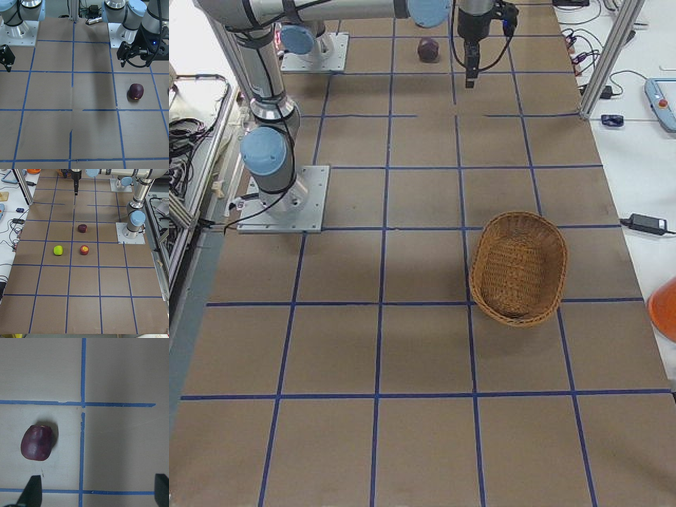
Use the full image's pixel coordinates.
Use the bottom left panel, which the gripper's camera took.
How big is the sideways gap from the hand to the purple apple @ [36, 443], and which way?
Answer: The lateral offset of the purple apple @ [36, 443] from the gripper fingertips is 11.9 cm left.
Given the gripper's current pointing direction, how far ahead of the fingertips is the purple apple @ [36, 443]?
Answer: The forward offset of the purple apple @ [36, 443] from the gripper's fingertips along the gripper's axis is 26.0 cm.
